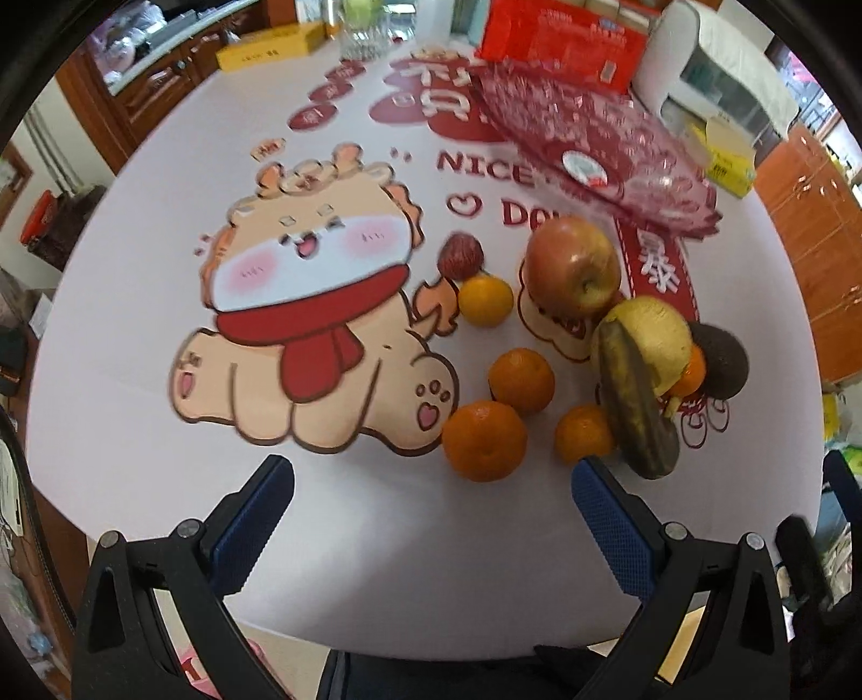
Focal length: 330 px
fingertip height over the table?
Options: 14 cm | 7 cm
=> 7 cm
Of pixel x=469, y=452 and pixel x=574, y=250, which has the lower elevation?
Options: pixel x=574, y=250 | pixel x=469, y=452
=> pixel x=469, y=452
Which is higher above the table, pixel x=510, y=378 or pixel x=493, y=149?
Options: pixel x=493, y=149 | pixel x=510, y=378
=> pixel x=510, y=378
